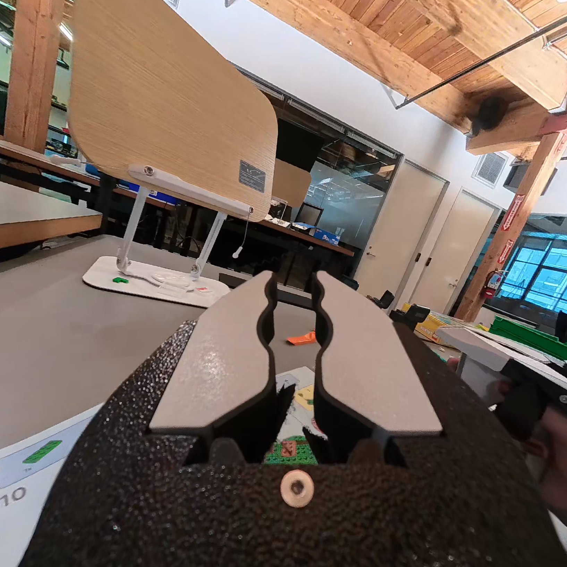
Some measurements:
what is distance of the spot at (143, 123) to the camera
Answer: Around 0.375 m.
If I'm looking through this camera, how far away is the spot at (101, 16)?
Answer: Around 0.330 m.
What depth would a depth sensor at the camera report for the spot at (149, 488)?
Answer: Around 0.049 m.
Of the spot at (417, 121) and the spot at (454, 505), which is a longer way from the camera?
Answer: The spot at (417, 121).
Along the viewing direction, how far away is the spot at (329, 227)?
Answer: Around 4.330 m.
Checking: how far is the spot at (299, 113) from my camera right now?
Answer: Around 3.882 m.
Next, the distance between the spot at (101, 16) and the spot at (143, 123).
Answer: Around 0.103 m.
